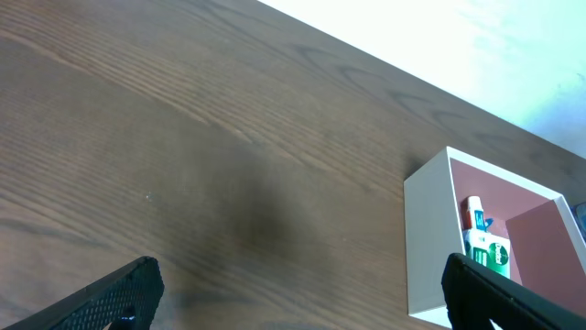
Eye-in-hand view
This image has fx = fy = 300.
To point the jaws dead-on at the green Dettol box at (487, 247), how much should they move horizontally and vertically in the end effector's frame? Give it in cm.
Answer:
right: 24.2 cm, down: 18.4 cm
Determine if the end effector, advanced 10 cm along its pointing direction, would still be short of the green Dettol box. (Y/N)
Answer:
Y
